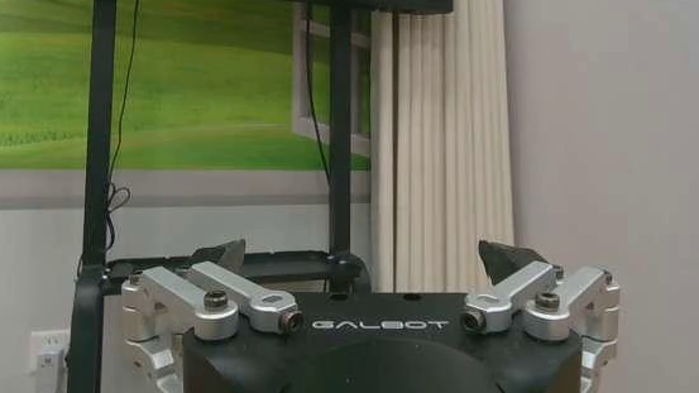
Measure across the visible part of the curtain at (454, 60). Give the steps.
Physical size ≈ 35.1 cm
Opposite edges: (372, 60), (506, 60)
Size in the image = 506 - 372 = 134 px
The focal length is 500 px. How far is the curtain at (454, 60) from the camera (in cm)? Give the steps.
Depth = focal length * physical size / size in the image = 500 * 35.1 / 134 = 131.0 cm
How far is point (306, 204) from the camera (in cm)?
123.2
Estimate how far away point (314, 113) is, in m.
1.244
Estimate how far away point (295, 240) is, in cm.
121.8
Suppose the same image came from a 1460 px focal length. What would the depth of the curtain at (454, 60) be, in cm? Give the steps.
Depth = focal length * physical size / size in the image = 1460 * 35.1 / 134 = 382.4 cm
